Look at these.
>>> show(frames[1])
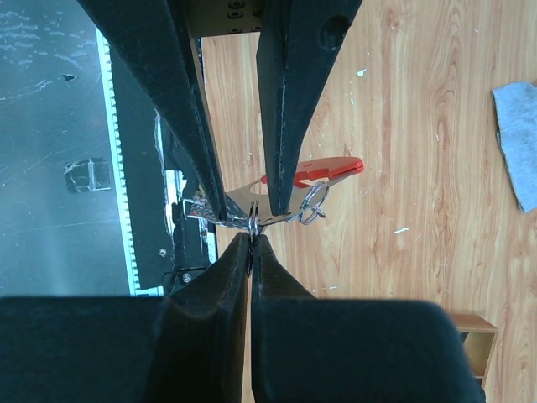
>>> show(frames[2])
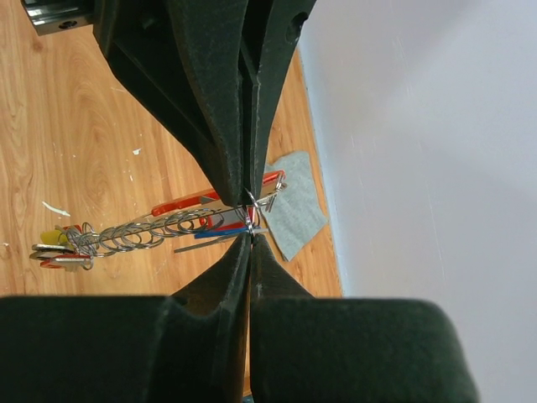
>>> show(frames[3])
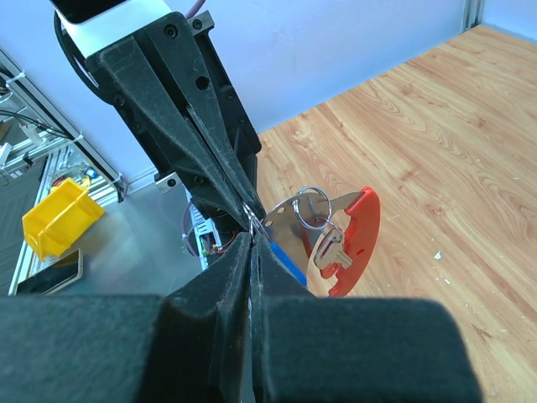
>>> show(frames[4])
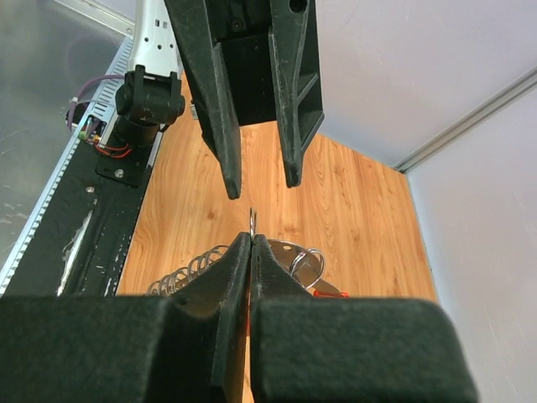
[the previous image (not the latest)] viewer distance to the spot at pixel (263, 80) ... 80.0cm
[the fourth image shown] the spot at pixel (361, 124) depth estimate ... 91.8cm
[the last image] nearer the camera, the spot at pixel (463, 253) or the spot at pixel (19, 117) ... the spot at pixel (19, 117)
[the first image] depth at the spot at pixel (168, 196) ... 46.2cm
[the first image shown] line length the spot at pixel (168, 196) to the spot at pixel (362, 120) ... 30.4cm
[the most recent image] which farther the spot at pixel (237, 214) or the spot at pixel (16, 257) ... the spot at pixel (237, 214)
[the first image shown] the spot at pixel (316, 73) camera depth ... 9.6cm
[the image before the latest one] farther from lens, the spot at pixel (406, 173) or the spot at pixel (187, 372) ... the spot at pixel (406, 173)
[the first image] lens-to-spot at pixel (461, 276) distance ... 55.7cm
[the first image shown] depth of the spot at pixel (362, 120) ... 48.5cm
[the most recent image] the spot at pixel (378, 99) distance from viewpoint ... 84.7cm
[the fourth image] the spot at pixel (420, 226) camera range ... 90.6cm
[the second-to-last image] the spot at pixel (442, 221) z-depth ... 51.6cm
